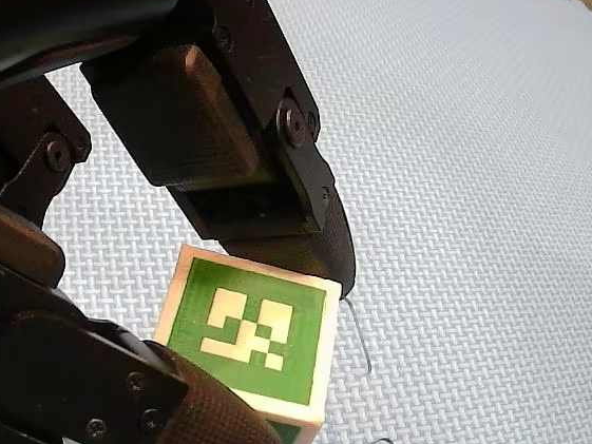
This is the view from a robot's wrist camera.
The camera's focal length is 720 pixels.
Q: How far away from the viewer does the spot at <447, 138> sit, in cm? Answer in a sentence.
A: As far as I can tell, the spot at <447, 138> is 34.7 centimeters from the camera.
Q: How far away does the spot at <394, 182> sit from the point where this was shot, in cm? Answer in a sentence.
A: The estimated depth of the spot at <394, 182> from the camera is 31.0 centimeters.
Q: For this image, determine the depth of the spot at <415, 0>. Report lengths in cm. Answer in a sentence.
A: The photo places the spot at <415, 0> at a depth of 45.8 centimeters.
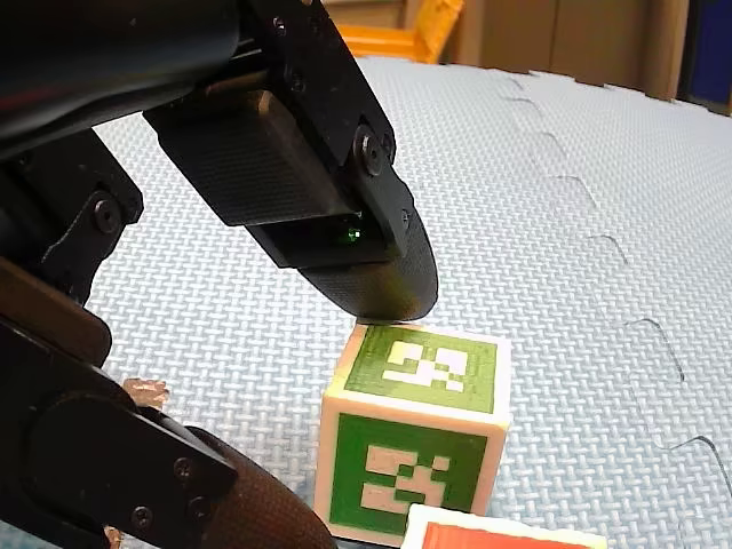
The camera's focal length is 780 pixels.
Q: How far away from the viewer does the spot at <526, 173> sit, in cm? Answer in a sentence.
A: As far as I can tell, the spot at <526, 173> is 33.1 centimeters from the camera.
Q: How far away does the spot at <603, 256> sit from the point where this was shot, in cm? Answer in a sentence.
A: The estimated depth of the spot at <603, 256> from the camera is 26.9 centimeters.
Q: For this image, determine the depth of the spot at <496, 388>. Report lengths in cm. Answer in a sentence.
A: The photo places the spot at <496, 388> at a depth of 14.5 centimeters.
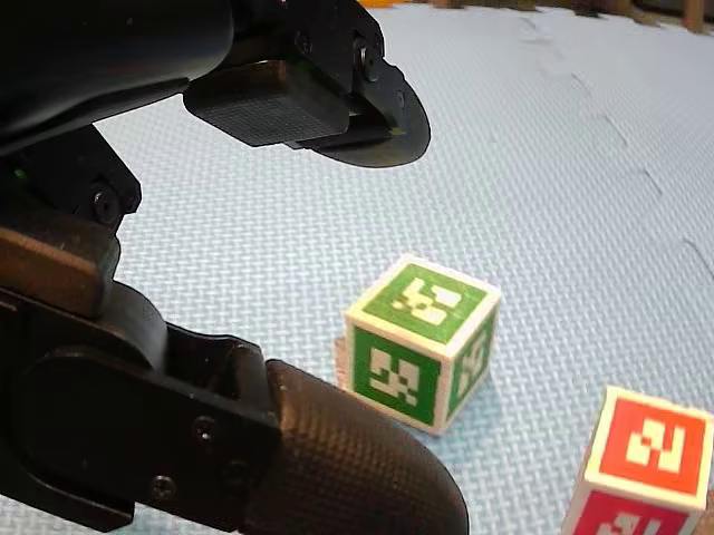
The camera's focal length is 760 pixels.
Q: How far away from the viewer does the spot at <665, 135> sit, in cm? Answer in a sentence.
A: As far as I can tell, the spot at <665, 135> is 35.5 centimeters from the camera.
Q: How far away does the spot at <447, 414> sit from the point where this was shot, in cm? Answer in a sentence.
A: The estimated depth of the spot at <447, 414> from the camera is 21.3 centimeters.
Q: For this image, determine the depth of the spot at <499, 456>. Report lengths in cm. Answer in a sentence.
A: The photo places the spot at <499, 456> at a depth of 21.2 centimeters.
